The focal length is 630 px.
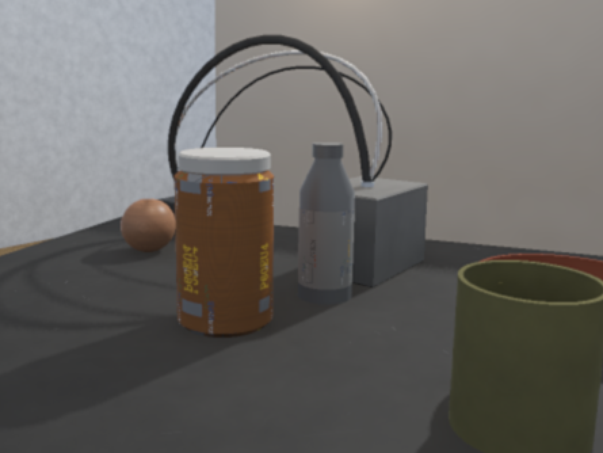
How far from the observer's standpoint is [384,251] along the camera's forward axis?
2.191 ft

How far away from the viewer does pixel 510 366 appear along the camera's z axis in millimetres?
352

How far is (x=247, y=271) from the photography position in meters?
0.51

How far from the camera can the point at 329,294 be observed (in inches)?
23.88

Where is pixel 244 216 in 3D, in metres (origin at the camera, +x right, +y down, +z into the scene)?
(-0.046, -0.008, 0.502)

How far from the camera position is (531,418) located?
13.92 inches

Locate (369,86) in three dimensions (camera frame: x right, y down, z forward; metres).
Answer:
(0.075, -0.156, 0.692)

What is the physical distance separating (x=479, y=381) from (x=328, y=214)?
255 millimetres

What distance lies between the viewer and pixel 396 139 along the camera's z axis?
1.17 metres

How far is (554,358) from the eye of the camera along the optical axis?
0.34 metres

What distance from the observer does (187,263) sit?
1.690ft

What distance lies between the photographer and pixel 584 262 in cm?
63.0

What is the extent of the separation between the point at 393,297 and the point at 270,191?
190 millimetres

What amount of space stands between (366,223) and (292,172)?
61.7 centimetres

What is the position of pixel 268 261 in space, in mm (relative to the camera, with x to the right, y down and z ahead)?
(-28, 29, 532)

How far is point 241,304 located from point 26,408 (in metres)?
0.18
